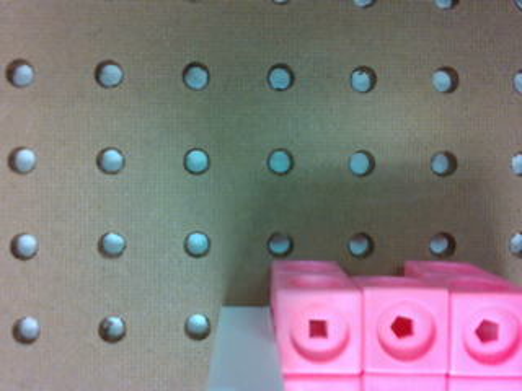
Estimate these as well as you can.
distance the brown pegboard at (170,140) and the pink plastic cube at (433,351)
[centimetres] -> 9.1
